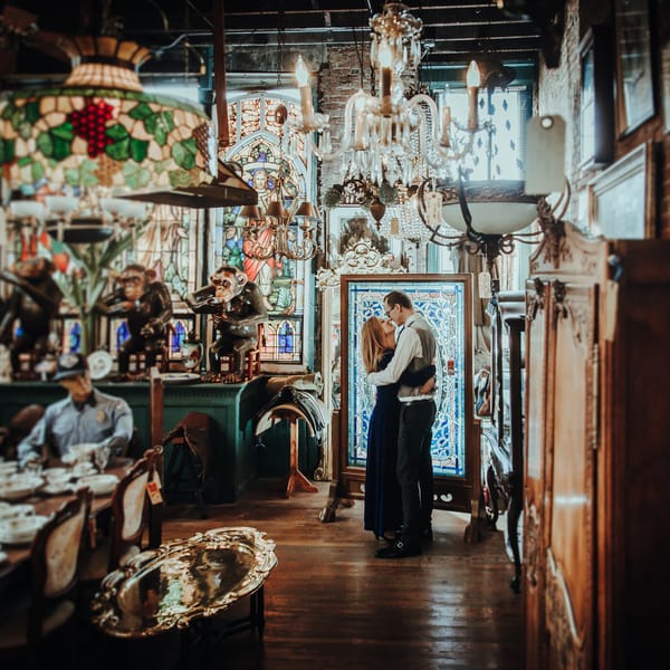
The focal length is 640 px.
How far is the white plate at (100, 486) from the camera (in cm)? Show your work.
Endpoints: (76, 485), (119, 482)
True span ≈ 17.9 cm
Span in the image = √((119 - 76)² + (485 - 482)²) = 43 px
Distance = focal length × true span / span in the image = 640 × 17.9 / 43 = 266.4 cm
